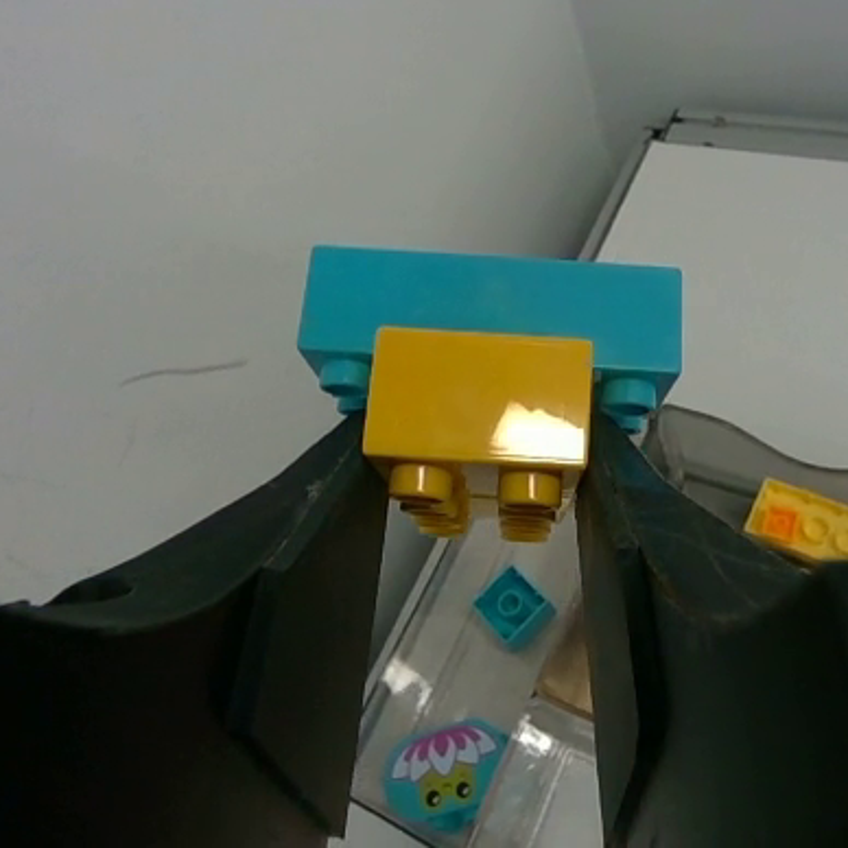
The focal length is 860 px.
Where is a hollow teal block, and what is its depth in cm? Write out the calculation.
Position in the image: (514, 608)
Edges: (489, 586), (537, 634)
Size in the image = √((537 − 489)² + (634 − 586)²) = 68 px
Real size ≈ 3.6 cm
Depth = focal length × real size / size in the image = 860 × 3.6 / 68 = 45.5 cm
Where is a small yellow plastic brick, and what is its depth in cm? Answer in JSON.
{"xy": [792, 519], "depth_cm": 42.5}
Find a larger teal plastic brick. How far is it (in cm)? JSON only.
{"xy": [621, 307], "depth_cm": 13.7}
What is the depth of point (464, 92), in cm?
58.8
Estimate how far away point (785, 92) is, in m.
0.68
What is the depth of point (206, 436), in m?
0.44
